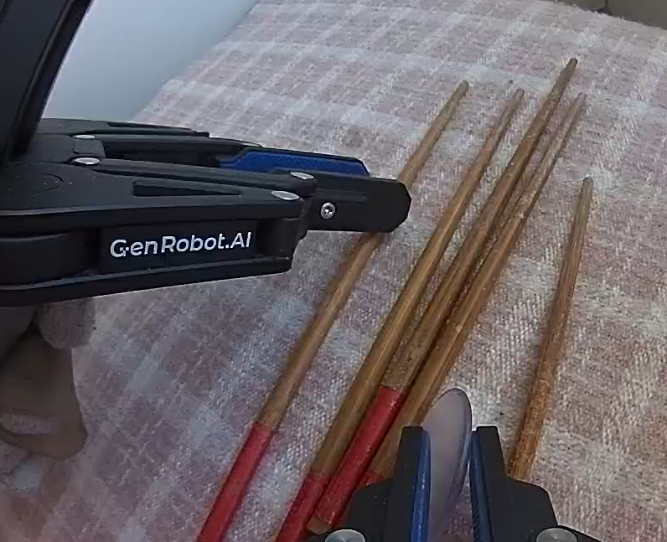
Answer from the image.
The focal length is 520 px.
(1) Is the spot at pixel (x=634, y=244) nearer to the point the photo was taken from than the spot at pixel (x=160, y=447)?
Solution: Yep.
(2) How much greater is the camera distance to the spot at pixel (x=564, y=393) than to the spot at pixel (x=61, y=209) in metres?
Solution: 0.036 m.
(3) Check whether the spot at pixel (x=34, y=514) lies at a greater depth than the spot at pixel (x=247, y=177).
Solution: Yep.
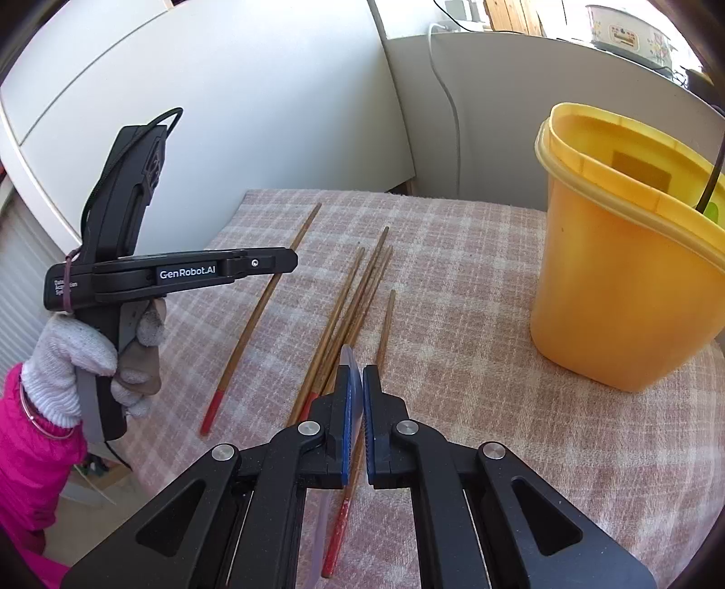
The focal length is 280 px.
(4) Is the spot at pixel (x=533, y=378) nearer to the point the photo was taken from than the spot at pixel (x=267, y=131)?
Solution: Yep.
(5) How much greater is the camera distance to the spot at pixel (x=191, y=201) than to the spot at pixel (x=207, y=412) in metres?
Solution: 0.163 m.
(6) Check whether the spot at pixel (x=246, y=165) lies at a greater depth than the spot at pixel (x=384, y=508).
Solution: Yep.
